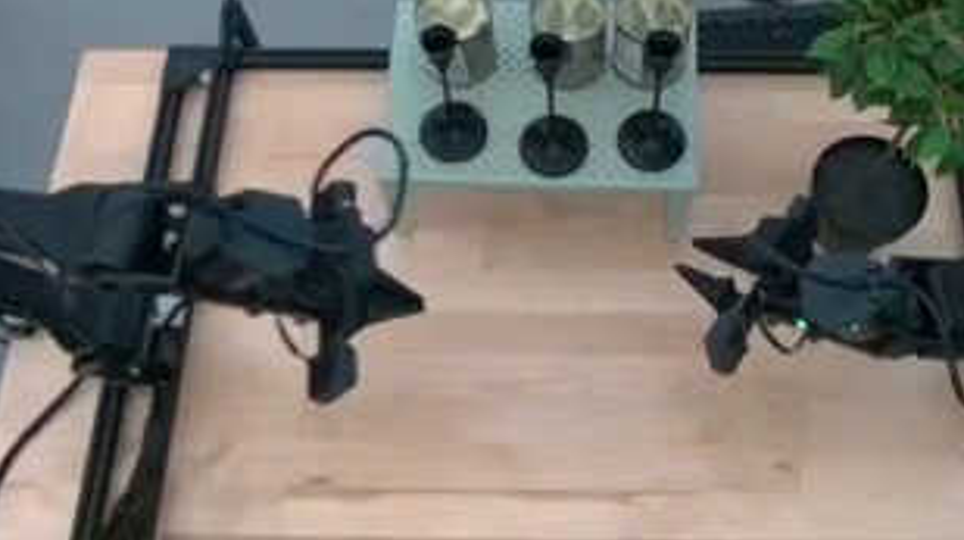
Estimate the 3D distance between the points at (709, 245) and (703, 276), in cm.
4.3
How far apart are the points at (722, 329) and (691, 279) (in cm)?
8.5
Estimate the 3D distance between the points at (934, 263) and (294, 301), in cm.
52.1
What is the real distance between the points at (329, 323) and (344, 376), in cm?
5.7
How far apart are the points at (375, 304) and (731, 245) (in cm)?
32.9
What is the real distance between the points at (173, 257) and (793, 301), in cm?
49.5
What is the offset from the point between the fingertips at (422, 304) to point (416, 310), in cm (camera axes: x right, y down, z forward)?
-0.3, 0.4, -1.5
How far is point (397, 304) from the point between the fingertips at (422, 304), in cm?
3.4
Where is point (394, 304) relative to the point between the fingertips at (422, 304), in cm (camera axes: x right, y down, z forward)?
-1.9, -0.3, -3.2
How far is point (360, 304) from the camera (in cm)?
79.9
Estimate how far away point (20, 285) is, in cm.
85.0
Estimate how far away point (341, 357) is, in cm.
75.8
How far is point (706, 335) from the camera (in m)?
0.839
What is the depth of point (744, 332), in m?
0.846
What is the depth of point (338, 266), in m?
0.740
